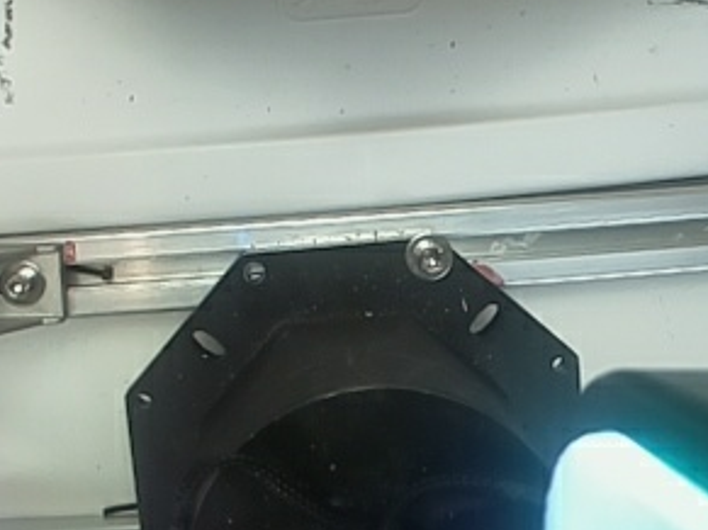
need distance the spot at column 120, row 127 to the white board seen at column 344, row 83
My estimate is 6.9 centimeters.
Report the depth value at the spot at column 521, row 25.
24.6 centimeters or so.
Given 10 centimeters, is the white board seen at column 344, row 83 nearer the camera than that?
no
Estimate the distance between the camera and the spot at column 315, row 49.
Approximately 23.9 centimeters.
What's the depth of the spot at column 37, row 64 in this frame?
Maybe 23.0 centimeters.
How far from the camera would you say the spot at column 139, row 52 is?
23.3 centimeters.
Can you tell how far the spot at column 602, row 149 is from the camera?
About 25.3 centimeters.
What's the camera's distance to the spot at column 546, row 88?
25.0 centimeters.
